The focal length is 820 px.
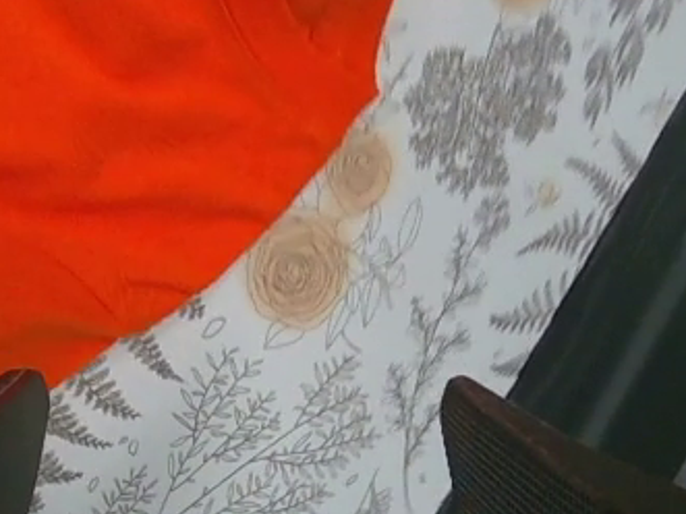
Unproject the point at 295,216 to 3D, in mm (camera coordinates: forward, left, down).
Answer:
(275, 17, -13)

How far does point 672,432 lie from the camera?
15.87 inches

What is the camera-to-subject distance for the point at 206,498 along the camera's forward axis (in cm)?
26.8

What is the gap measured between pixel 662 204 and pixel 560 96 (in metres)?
0.08

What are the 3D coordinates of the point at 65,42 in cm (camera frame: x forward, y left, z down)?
(21.9, 7.6, -5.9)

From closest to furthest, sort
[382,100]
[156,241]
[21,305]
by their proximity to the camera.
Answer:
[21,305] < [156,241] < [382,100]

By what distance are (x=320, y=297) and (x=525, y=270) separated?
9.7cm

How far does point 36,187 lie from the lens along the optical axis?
0.21 meters

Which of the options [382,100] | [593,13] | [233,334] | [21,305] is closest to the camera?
[21,305]

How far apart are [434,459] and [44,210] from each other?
184mm

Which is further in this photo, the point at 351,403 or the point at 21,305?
the point at 351,403

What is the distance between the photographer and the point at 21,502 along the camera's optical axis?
129 mm

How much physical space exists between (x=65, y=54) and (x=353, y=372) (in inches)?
5.82

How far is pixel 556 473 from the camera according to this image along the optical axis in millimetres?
98

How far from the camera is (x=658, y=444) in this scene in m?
0.40

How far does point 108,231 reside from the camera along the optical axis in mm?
225

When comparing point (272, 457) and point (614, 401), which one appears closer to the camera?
point (272, 457)

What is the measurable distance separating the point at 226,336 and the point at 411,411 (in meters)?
0.09

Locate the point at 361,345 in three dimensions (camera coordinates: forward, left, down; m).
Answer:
(0.297, -0.006, 0.032)

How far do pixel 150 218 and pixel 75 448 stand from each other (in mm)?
76

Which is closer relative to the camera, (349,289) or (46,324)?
(46,324)

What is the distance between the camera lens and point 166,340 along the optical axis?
25.4 centimetres

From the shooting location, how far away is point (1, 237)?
20.6 cm
